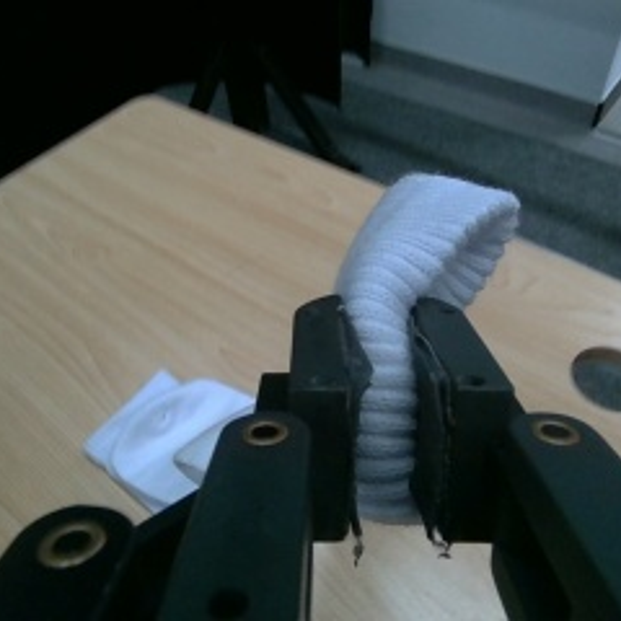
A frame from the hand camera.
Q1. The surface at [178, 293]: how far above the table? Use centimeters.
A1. 0.0 centimetres.

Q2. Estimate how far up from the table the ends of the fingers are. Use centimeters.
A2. 23.3 centimetres.

